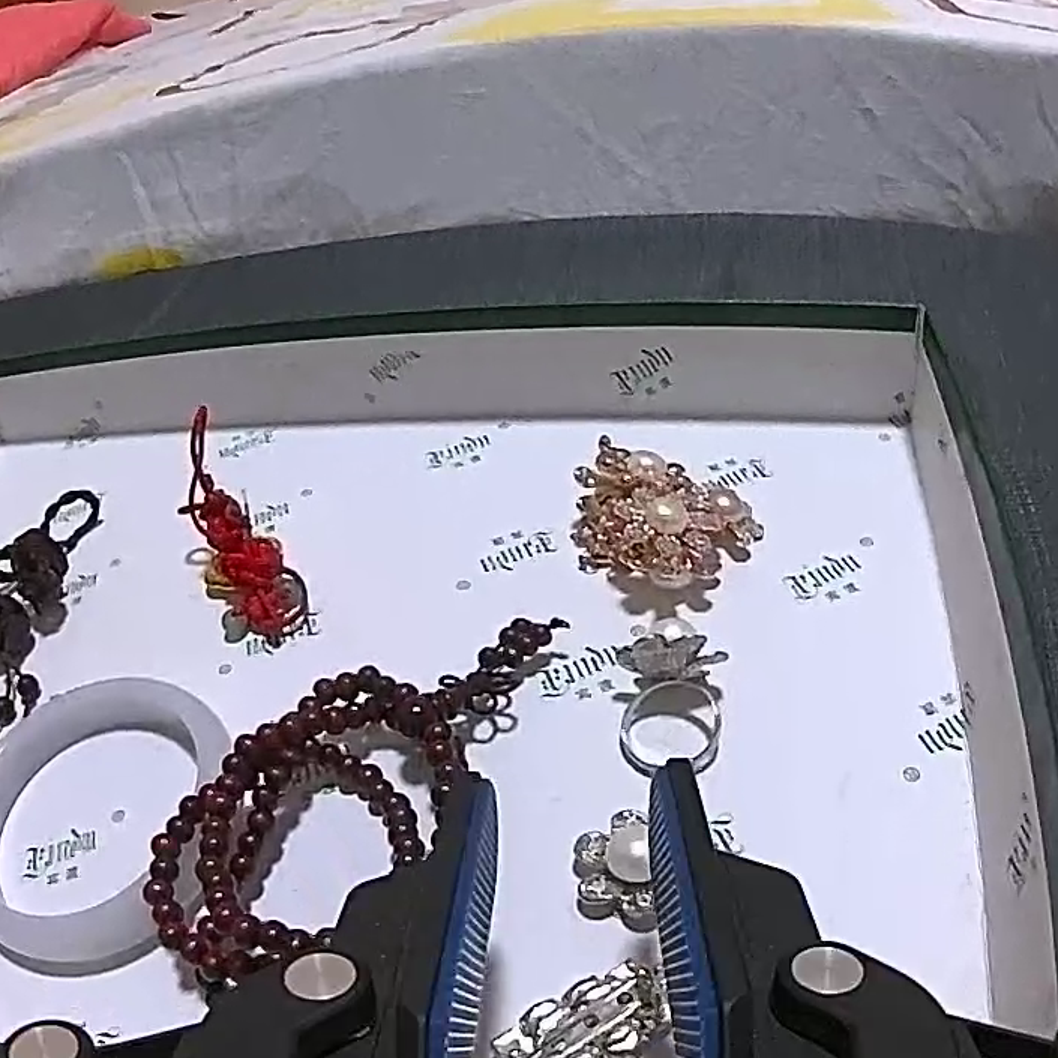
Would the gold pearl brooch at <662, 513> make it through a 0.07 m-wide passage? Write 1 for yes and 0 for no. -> 1
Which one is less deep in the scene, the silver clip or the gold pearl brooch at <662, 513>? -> the silver clip
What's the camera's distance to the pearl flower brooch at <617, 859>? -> 0.152 m
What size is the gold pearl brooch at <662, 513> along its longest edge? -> 0.041 m
